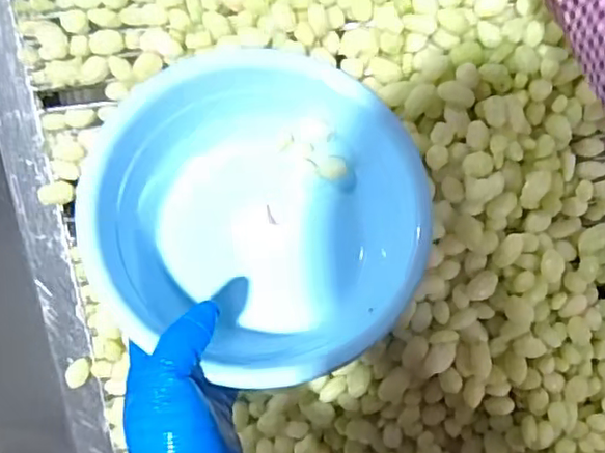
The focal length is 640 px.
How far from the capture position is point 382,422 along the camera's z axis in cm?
53.5

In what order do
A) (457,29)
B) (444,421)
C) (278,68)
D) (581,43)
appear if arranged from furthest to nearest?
(444,421)
(457,29)
(278,68)
(581,43)

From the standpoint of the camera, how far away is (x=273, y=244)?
0.49 meters

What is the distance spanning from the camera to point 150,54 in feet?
1.76

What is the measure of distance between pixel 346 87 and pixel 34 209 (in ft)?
0.98

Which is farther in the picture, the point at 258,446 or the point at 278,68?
the point at 258,446

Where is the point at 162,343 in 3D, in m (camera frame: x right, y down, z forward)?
(-0.080, 0.069, 0.384)

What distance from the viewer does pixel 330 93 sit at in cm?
44.7

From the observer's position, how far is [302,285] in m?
0.48

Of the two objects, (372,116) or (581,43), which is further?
(372,116)

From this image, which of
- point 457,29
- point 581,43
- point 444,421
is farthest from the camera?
point 444,421

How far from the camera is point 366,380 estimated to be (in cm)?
52.5

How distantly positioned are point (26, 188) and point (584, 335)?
481 mm

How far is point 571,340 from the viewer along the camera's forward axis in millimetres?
504

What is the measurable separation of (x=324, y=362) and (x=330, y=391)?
0.15m

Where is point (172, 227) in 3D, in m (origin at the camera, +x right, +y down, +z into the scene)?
(-0.090, 0.002, 0.478)

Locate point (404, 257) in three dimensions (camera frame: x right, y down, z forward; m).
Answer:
(0.069, 0.021, 0.426)

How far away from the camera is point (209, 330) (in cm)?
39.1

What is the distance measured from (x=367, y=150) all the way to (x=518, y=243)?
0.14 m

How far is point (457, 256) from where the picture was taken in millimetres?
505

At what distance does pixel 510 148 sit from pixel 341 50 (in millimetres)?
151

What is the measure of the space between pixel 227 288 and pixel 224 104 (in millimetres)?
130

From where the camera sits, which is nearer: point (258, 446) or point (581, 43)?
point (581, 43)
